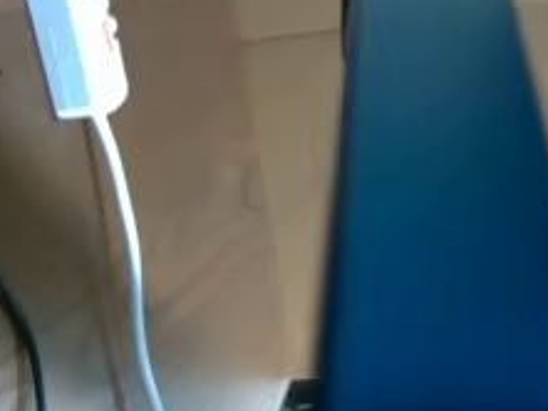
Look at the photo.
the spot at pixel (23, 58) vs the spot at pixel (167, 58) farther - The spot at pixel (167, 58).
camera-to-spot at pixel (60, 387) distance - 46.0 cm.
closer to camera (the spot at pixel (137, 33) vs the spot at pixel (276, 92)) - The spot at pixel (137, 33).
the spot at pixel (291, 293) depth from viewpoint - 98.4 cm.
